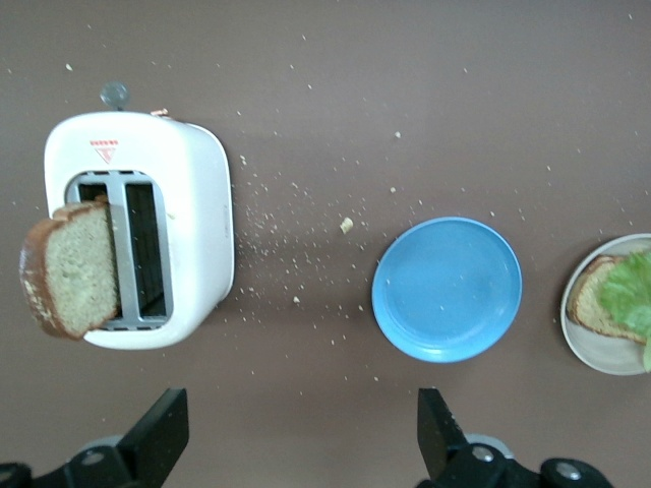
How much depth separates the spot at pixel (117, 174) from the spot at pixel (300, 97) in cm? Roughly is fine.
14 centimetres.
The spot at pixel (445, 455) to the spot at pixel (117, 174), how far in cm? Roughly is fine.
34 centimetres.
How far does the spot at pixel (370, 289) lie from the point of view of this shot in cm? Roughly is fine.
54 centimetres.
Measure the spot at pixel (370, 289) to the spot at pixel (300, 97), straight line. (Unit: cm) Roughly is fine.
26 centimetres.
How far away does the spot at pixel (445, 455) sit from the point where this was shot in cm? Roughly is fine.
11 centimetres.
